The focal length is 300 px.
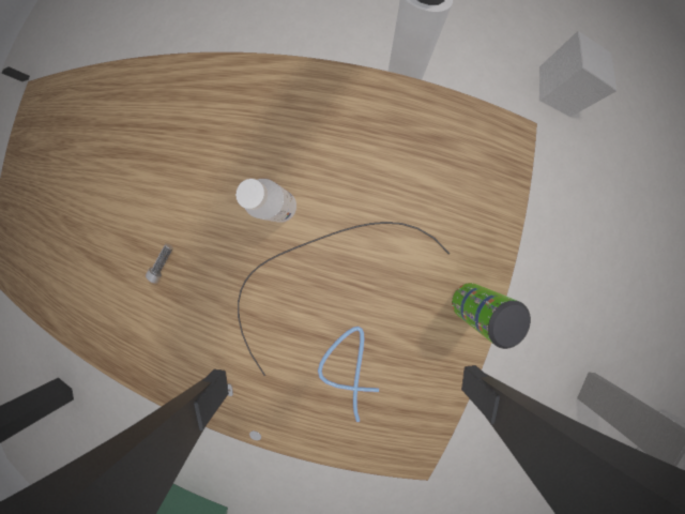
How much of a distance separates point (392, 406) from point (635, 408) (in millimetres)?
1333

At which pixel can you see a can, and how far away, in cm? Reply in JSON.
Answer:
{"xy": [492, 315], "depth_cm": 26.8}

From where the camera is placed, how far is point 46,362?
1317 mm

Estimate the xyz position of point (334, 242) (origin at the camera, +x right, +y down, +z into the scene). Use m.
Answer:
(-0.011, -0.020, 0.403)

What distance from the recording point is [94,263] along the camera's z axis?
428mm

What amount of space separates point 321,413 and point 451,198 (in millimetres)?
377

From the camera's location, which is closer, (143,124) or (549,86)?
(143,124)

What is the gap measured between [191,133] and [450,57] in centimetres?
122.2

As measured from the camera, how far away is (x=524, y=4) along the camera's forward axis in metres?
1.02

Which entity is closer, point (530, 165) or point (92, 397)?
point (530, 165)

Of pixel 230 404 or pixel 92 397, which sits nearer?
pixel 230 404

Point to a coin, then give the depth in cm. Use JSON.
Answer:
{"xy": [255, 435], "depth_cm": 42.7}

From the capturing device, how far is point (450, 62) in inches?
42.46

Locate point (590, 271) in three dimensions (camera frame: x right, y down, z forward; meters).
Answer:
(1.217, 0.071, 1.100)

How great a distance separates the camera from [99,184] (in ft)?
1.37

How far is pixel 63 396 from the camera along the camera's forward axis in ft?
3.98

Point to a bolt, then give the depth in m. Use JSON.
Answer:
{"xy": [160, 265], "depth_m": 0.401}

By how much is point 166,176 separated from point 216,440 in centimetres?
142.6

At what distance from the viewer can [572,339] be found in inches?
44.29

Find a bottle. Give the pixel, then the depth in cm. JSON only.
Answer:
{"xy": [265, 200], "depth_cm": 29.2}

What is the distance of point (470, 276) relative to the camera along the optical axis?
0.40 meters
